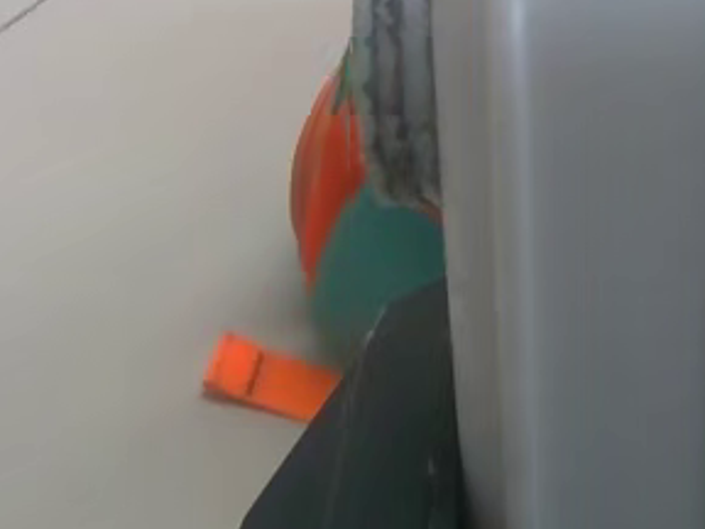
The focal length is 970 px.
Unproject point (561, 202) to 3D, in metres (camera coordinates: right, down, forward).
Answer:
(0.012, -0.004, 0.056)

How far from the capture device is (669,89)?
5.5 cm

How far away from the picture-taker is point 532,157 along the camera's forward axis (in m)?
0.06

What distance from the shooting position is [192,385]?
14.16 inches

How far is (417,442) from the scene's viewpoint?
0.211 ft

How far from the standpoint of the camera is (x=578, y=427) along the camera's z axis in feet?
0.19

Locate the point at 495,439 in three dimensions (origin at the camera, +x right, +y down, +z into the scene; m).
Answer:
(0.009, 0.011, 0.060)

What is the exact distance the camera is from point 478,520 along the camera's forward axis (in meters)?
0.06

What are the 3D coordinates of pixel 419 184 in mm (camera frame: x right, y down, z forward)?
(5, -5, 67)

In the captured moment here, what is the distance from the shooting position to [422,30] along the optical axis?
6.5 centimetres

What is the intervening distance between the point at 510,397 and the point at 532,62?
0.02m

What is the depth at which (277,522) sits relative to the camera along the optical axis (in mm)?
62

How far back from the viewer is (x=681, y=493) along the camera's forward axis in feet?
0.19
